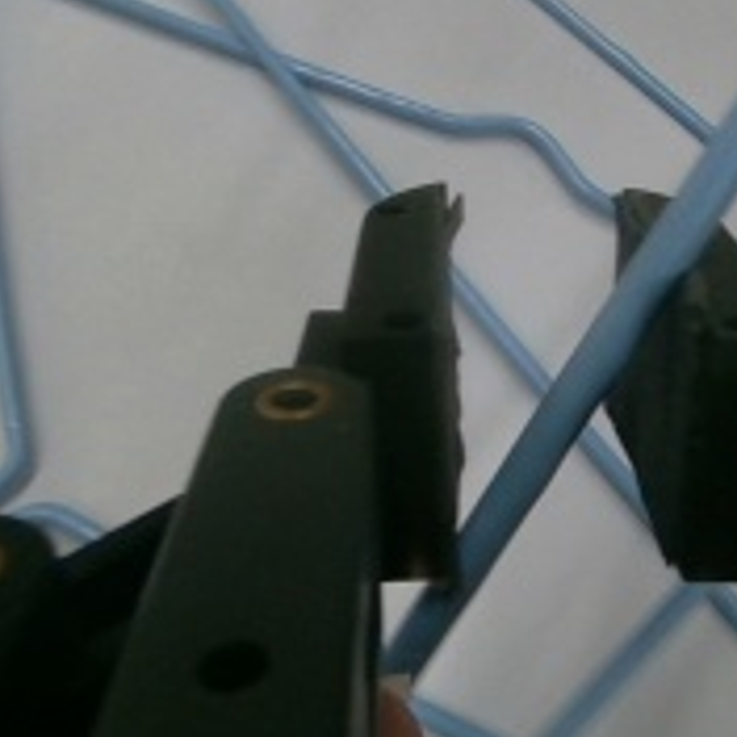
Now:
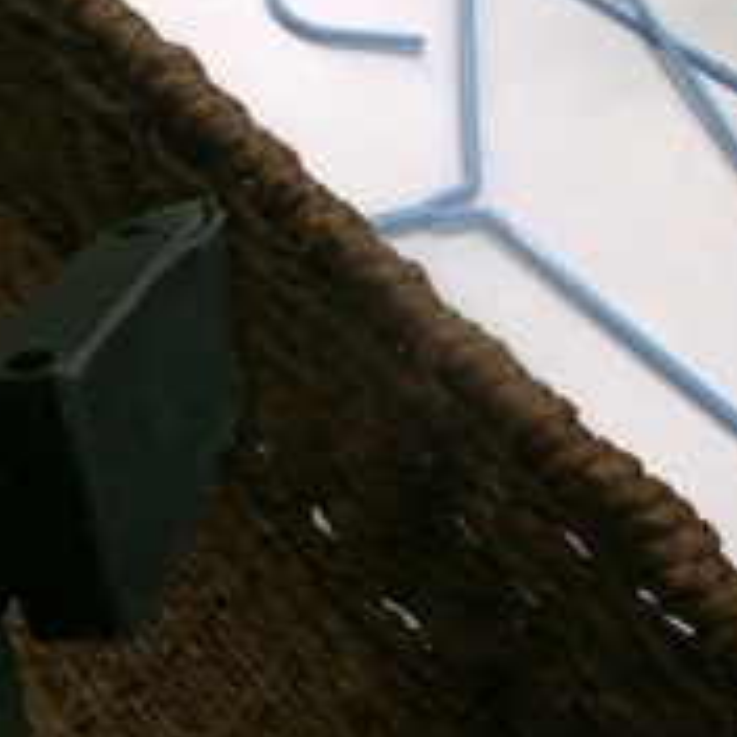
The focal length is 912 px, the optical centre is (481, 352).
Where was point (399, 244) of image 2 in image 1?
out of view
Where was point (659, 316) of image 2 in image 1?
hidden
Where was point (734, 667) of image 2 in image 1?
out of view
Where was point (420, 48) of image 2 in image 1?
out of view
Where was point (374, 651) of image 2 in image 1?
out of view
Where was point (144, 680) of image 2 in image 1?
out of view
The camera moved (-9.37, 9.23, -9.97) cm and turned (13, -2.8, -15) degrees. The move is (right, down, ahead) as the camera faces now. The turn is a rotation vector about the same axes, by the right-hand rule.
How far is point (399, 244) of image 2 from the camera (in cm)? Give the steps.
In image 1: out of view, so can't triangulate
Depth ≈ 27.4 cm
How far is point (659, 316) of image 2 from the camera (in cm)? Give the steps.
In image 1: hidden, so can't triangulate
Depth ≈ 27.9 cm
